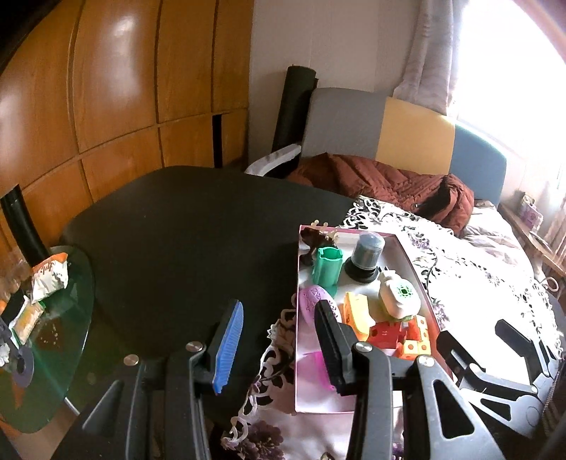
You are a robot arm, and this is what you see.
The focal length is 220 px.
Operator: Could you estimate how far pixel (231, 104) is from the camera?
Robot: 108.6 cm
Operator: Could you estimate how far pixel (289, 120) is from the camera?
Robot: 102.9 cm
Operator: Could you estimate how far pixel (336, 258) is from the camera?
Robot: 28.0 cm
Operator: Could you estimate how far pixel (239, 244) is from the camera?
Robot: 36.9 cm
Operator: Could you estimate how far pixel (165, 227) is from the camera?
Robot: 40.3 cm
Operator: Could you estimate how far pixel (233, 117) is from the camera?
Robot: 113.9 cm
